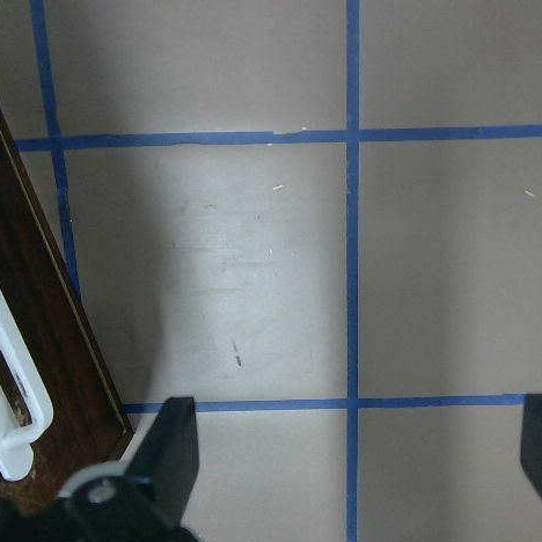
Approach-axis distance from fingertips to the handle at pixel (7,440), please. 13.6 centimetres
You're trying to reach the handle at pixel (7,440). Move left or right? left
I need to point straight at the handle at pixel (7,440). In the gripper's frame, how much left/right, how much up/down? left 19.6 centimetres and down 8.8 centimetres
